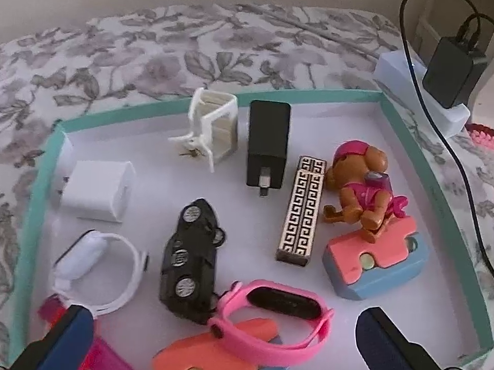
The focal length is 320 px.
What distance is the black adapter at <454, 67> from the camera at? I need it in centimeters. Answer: About 20.2 centimeters from the camera.
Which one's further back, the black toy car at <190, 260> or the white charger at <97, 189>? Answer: It's the white charger.
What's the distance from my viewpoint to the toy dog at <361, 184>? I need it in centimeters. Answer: Somewhere near 18.4 centimeters.
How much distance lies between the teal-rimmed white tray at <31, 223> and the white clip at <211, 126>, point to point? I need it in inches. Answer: Looks like 5.5 inches.
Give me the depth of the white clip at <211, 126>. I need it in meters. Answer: It's 0.205 meters away.
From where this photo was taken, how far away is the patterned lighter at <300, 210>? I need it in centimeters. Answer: Close to 19.7 centimeters.
